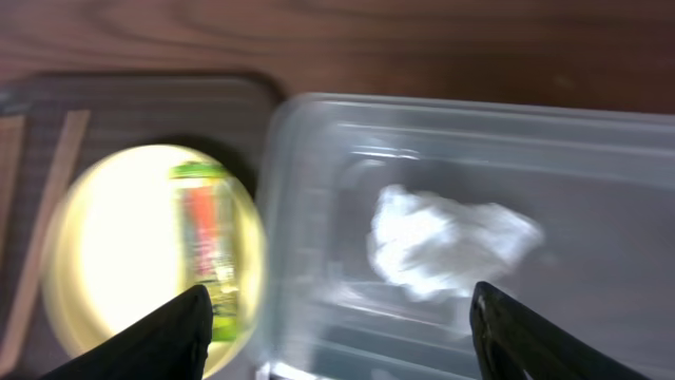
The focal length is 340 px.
Could you estimate how far the white tissue is from the fingertips of the gripper? [cm] No need to be exact. Answer in a sentence.

The Euclidean distance from the gripper fingertips to the white tissue is 15 cm.

